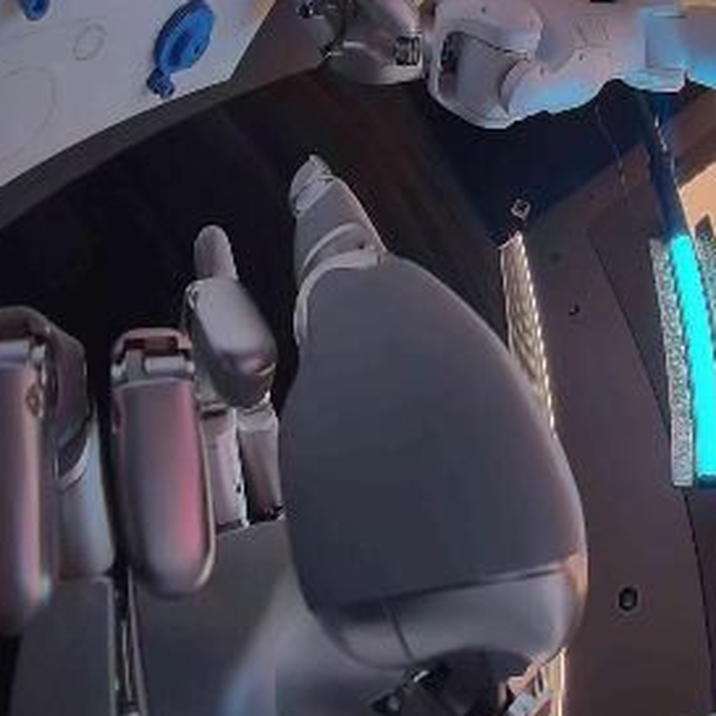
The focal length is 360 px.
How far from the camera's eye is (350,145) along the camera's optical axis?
1428mm

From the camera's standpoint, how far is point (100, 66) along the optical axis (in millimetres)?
168

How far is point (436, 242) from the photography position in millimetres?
1832

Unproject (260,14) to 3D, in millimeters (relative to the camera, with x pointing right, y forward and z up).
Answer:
(-100, 307, 307)

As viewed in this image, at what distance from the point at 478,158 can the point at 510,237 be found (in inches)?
22.56

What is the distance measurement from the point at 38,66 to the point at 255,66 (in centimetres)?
36.9

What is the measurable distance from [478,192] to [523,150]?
0.46 metres

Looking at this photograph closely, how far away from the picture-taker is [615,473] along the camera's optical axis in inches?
47.96

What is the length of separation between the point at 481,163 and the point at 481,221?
364 mm

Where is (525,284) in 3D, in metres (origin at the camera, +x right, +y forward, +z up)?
(1.173, 2.307, 0.383)

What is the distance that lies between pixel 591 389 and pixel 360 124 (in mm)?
1495

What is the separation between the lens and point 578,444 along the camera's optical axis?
140.8 centimetres

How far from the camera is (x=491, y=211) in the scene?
8.626ft

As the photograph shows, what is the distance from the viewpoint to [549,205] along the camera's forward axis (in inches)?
100.30

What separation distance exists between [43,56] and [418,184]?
1.95 meters

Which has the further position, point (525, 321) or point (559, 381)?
point (525, 321)

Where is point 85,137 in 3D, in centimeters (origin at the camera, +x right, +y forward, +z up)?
(-22.1, 20.9, 14.2)

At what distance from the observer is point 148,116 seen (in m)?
0.29

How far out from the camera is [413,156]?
1964 millimetres
